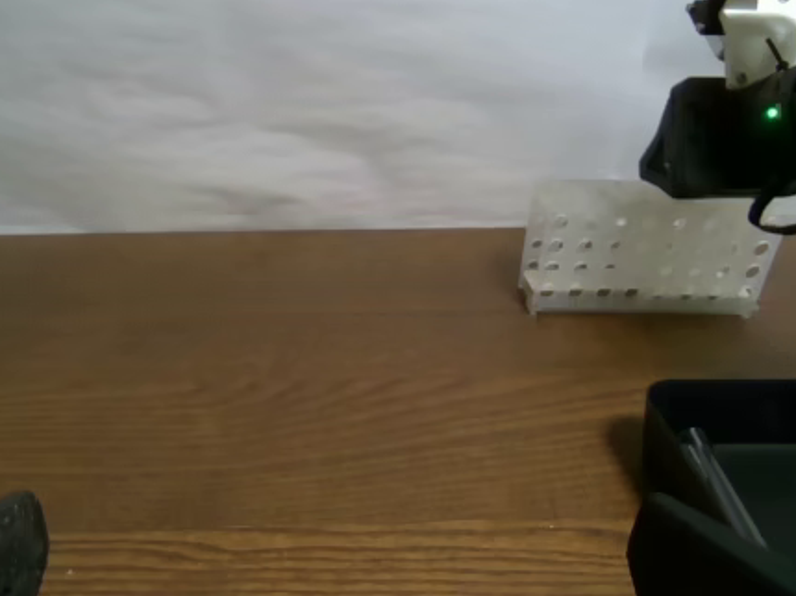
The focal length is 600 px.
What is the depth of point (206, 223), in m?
0.633
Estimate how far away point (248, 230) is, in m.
0.636
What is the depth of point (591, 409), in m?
0.381
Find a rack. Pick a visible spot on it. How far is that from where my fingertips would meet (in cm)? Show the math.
Where the fingertips would meet: pixel (335, 530), depth ≈ 9.7 cm
Rack: pixel (648, 252), depth ≈ 45.2 cm
Forward = object depth - fingertip depth = 45.2 - 9.7 = 35.5 cm
Right of the fingertips ≈ 23.8 cm
Down from the fingertips ≈ -7.9 cm
Straight-line distance = √(forward² + right² + down²) = √(35.5² + 23.8² + (-7.9)²) = 43.5 cm
